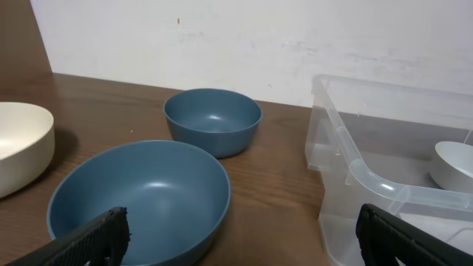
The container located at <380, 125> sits 41.0 cm from the gripper's fingertips.
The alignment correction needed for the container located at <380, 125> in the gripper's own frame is 24.8 cm to the right and 9.8 cm down.
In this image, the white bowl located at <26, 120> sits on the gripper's left.
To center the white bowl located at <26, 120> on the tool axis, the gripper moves 30.9 cm to the left and 6.4 cm down.
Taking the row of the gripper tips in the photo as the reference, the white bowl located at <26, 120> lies above it.
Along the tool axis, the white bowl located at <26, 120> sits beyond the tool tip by 24.9 cm.
